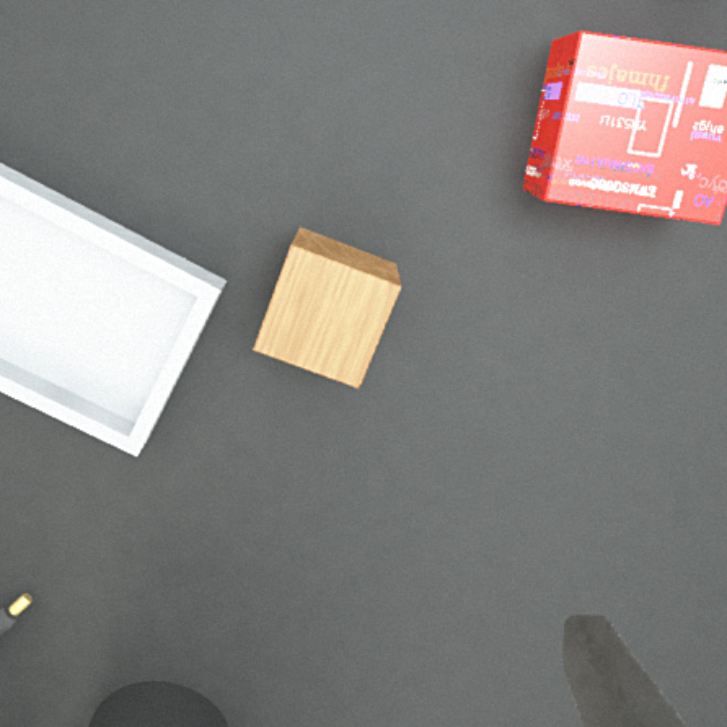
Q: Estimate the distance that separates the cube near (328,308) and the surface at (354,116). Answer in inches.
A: The straight-line distance between the cube near (328,308) and the surface at (354,116) is 3.0 inches.
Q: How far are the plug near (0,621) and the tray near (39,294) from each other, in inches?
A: The distance of the plug near (0,621) from the tray near (39,294) is about 6.2 inches.
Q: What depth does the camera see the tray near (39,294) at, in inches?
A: From the viewpoint of this photo, the tray near (39,294) is 11.8 inches away.
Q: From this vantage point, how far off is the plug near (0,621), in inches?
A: The plug near (0,621) appears at a camera distance of 13.5 inches.
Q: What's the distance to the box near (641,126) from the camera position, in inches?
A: The box near (641,126) has a depth from the camera of 9.7 inches.
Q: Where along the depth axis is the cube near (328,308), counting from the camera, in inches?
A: The depth of the cube near (328,308) is 10.3 inches.
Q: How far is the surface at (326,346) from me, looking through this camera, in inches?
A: In camera coordinates, the surface at (326,346) has a depth of 10.5 inches.
